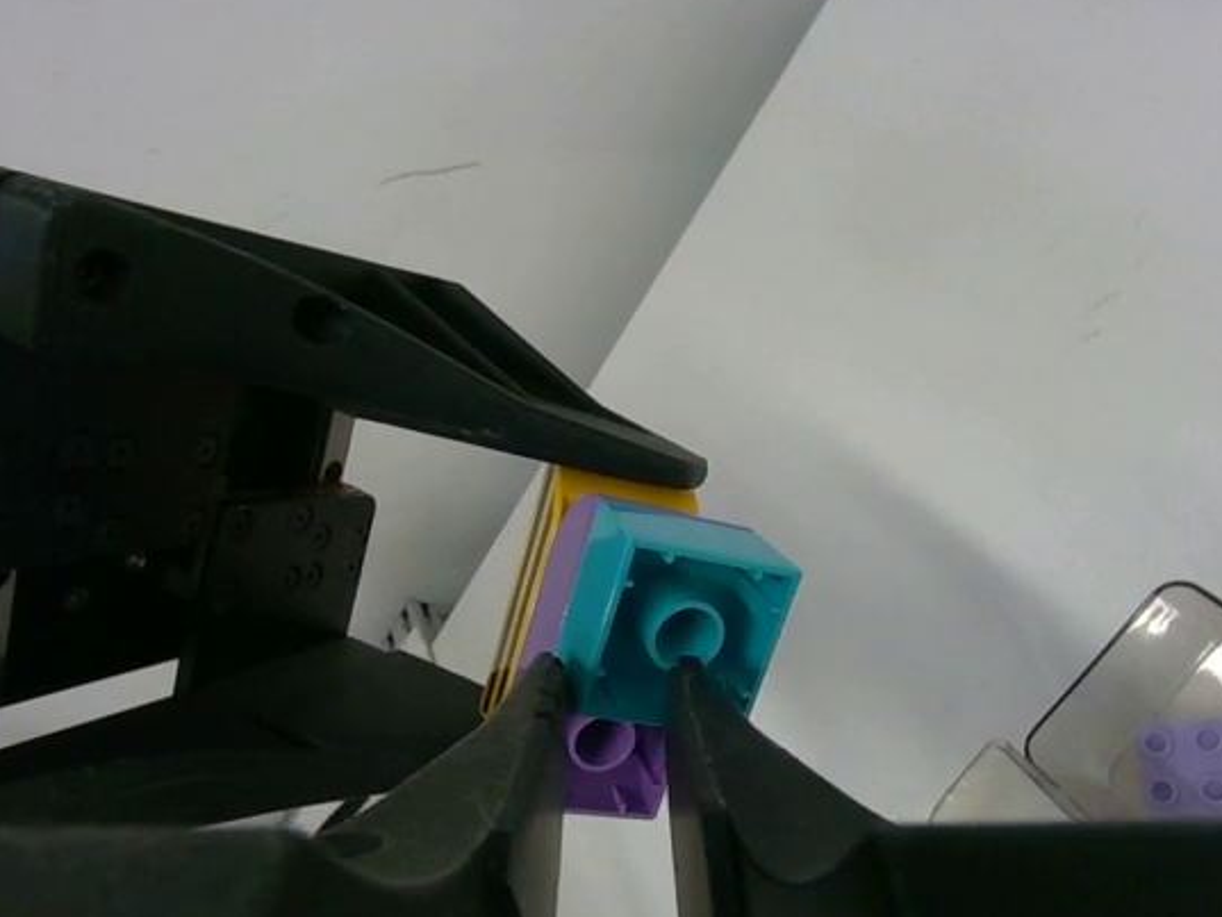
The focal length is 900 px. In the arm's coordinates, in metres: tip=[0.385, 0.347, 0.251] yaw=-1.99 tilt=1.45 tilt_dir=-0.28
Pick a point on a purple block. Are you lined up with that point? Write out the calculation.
Purple block: pixel (1200, 763)
Going straight down, the gripper lands at: (615, 676)
Offset right in the image: about 0.012 m
Offset up in the image: about 0.029 m, after correcting for the viewing angle (in raw pixels, the point is below the landing spot)
Image right, in the arm's axes = (cos(yaw), sin(yaw)) = (cos(-1.99), sin(-1.99)) = (-0.407, -0.913)
Image up, in the arm's axes = (-sin(yaw), cos(yaw)) = (0.913, -0.407)
Move = offset right * image right + offset up * image up = 0.012 * (-0.407, -0.913) + 0.029 * (0.913, -0.407) = (0.022, -0.023) m
Goal = tip + move = (0.385, 0.347) + (0.022, -0.023) = (0.407, 0.324) m
Length of the move = sqrt(0.022^2 + (-0.023)^2) = 0.032 m
Lined up (within 0.02 m)? 0.032 >= 0.02, so no
